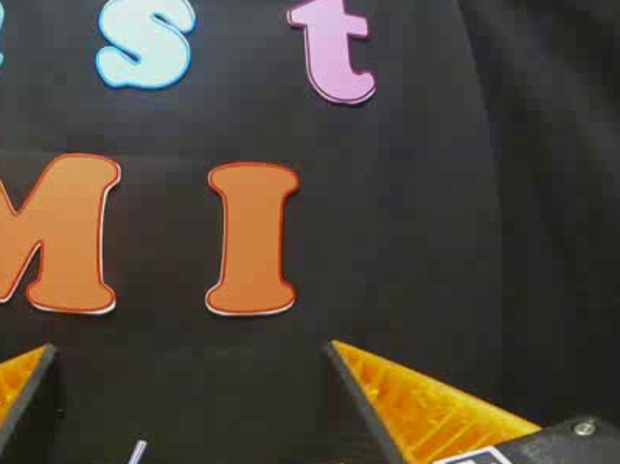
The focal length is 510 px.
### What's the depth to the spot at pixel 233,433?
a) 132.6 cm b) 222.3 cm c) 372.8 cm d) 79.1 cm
d) 79.1 cm

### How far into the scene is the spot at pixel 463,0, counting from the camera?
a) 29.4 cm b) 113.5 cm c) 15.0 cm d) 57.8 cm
b) 113.5 cm

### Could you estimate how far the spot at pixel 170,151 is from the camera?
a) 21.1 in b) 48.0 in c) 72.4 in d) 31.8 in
d) 31.8 in

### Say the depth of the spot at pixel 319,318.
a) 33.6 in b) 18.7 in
a) 33.6 in

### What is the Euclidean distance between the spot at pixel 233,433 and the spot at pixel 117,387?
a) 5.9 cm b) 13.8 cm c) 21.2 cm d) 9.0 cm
c) 21.2 cm

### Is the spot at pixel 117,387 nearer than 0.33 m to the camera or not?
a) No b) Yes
a) No

